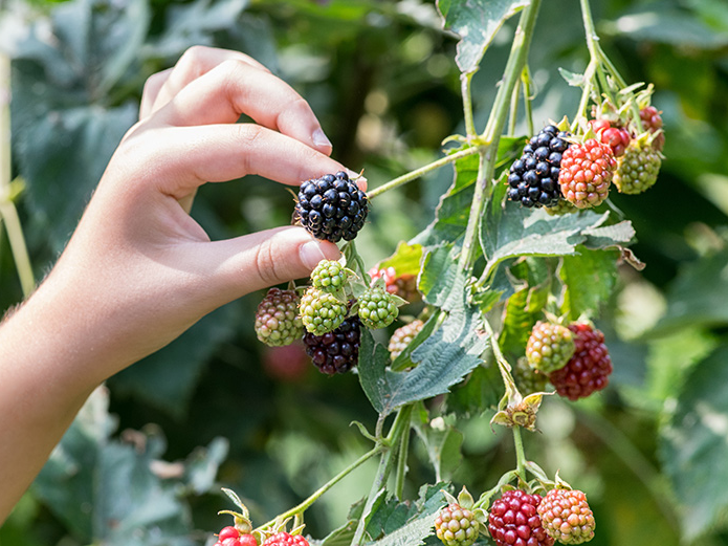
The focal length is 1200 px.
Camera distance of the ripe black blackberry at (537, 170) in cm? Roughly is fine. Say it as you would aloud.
thirty-nine centimetres

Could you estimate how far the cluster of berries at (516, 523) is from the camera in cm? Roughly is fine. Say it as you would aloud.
thirty-seven centimetres

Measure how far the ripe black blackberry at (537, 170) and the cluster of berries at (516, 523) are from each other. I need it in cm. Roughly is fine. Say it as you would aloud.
eleven centimetres

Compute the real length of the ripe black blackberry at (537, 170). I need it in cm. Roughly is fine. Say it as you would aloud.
three centimetres

